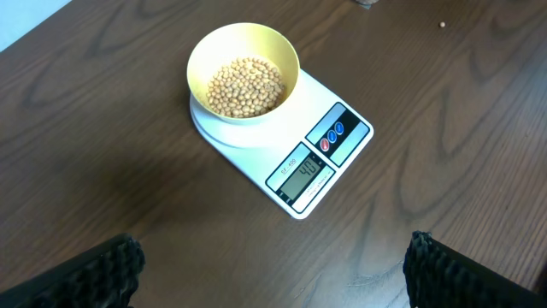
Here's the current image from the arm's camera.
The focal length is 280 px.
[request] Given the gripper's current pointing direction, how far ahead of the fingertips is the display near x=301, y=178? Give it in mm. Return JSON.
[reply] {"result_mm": 207}
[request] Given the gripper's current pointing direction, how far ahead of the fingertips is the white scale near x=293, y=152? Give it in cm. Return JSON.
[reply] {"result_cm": 22.6}
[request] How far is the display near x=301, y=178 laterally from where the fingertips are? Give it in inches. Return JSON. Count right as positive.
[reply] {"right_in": 1.2}
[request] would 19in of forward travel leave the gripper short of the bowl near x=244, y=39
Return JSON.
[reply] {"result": false}
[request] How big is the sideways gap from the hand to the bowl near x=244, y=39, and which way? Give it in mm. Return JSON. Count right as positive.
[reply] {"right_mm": -37}
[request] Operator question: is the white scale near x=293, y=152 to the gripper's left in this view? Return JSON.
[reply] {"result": false}
